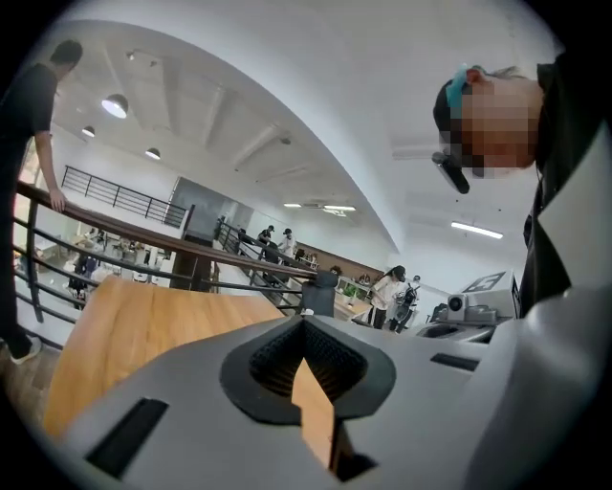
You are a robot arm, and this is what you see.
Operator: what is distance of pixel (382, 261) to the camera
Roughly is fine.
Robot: 4.3m
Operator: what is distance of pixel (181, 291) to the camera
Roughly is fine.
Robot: 0.6m
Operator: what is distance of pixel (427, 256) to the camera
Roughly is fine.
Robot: 3.4m
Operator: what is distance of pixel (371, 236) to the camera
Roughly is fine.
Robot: 4.6m
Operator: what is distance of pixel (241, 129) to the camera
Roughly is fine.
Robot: 3.0m
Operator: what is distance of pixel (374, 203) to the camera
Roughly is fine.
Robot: 2.0m
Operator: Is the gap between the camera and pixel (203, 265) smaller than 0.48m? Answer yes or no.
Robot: no
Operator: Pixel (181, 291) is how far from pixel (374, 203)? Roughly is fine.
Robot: 2.3m
